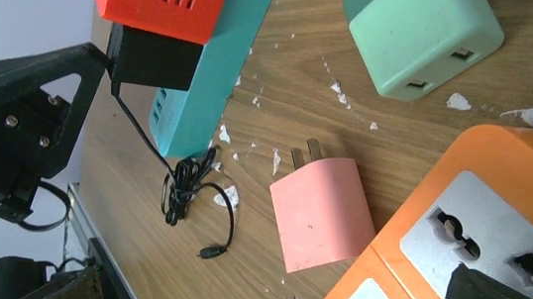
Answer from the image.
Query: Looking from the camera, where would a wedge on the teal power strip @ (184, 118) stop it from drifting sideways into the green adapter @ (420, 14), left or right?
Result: Right.
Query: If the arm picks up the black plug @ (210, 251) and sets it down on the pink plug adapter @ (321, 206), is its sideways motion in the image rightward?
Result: Yes.
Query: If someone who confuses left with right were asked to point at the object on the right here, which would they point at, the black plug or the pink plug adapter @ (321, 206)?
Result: The black plug.
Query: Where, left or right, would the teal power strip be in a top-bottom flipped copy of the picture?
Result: Left.
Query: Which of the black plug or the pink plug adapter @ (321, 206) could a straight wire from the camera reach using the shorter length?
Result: The pink plug adapter.
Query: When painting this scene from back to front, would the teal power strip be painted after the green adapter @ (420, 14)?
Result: No.
